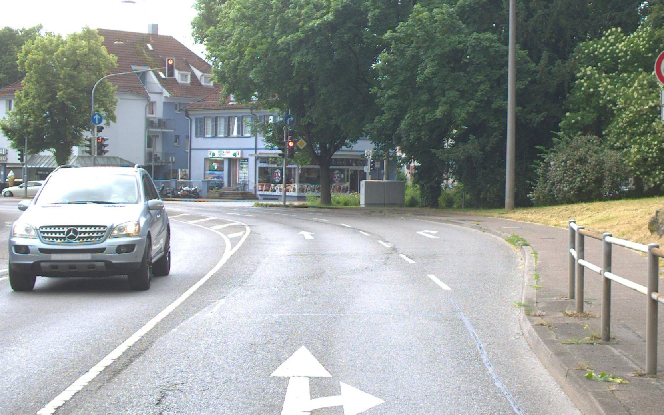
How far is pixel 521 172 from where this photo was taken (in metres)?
49.2

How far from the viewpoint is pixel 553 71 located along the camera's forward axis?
50.8m

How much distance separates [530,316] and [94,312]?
4999 mm

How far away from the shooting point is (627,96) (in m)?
49.9

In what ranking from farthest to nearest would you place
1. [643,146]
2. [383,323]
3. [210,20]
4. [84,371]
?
[210,20] > [643,146] > [383,323] > [84,371]

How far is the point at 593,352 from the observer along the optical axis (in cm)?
1116

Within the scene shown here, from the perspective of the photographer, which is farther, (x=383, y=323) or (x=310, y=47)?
(x=310, y=47)

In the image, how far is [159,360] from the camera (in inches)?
458

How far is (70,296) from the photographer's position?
59.7 ft

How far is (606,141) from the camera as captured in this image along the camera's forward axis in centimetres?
4860

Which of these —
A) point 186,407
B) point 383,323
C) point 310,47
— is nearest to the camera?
point 186,407

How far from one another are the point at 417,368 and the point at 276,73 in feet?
155

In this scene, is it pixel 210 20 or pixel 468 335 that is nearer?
pixel 468 335

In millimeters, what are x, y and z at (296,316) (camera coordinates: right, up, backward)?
(-396, -1214, -15386)

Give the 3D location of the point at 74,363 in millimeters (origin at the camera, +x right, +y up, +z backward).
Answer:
(-2136, -1287, -11416)

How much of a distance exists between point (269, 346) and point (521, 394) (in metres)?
3.41

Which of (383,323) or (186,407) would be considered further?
(383,323)

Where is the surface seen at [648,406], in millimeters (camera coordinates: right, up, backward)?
(1985, -1236, -8570)

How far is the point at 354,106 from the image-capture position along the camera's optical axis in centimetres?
6079

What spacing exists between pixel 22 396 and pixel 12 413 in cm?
70

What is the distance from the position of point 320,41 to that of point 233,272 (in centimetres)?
3686

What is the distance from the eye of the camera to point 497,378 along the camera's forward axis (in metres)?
10.6

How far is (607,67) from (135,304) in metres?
40.3
